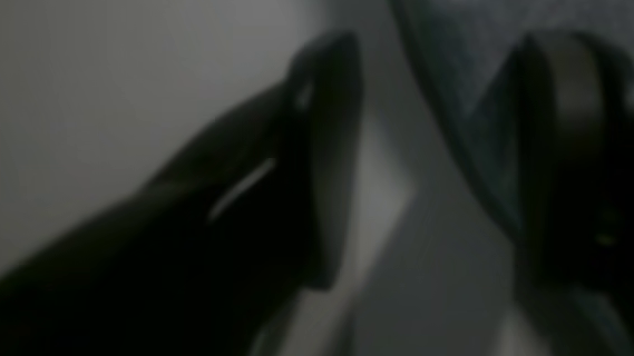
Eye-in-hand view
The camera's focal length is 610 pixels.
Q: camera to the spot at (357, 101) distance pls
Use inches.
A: 4.6
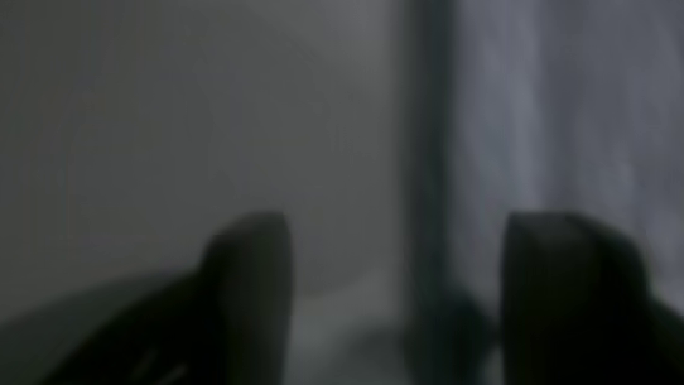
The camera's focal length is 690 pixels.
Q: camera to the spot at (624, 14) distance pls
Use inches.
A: 6.1
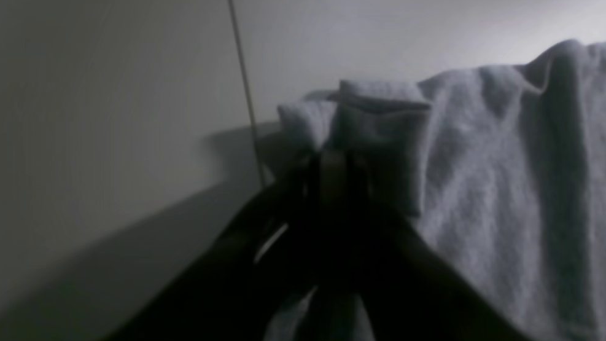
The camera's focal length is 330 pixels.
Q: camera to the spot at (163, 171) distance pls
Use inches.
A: 4.1
